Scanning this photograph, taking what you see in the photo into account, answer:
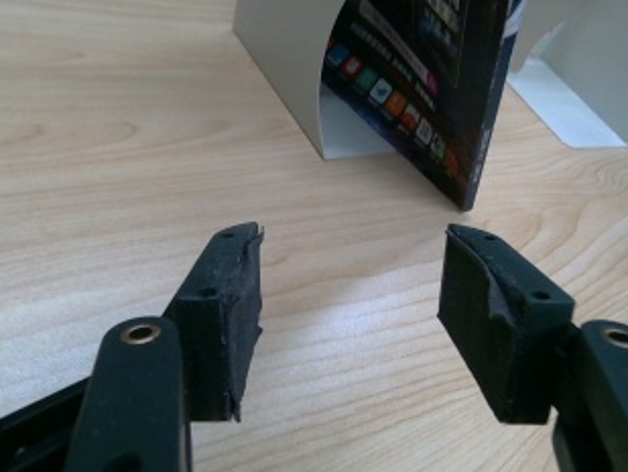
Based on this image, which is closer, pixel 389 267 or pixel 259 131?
pixel 389 267

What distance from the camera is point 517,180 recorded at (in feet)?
1.01

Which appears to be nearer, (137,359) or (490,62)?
(137,359)

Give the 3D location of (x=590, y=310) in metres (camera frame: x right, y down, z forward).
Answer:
(0.156, 0.042, 0.249)

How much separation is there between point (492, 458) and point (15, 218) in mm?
215

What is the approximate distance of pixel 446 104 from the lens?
236mm

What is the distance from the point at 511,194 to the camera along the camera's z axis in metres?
0.30

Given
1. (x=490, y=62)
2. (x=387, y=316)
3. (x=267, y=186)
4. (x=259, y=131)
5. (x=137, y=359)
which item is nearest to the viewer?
(x=137, y=359)

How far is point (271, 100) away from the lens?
27.5 cm

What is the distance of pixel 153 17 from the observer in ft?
0.96

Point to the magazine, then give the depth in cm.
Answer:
[431,86], 24.3 cm

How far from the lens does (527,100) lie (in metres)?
0.39

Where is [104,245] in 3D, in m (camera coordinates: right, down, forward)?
(-0.086, 0.004, 0.180)

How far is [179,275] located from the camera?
182mm

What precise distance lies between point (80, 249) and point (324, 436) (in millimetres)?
120

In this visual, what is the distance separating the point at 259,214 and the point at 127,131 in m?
0.08

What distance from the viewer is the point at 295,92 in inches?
10.27

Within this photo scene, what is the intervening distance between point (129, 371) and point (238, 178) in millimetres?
174
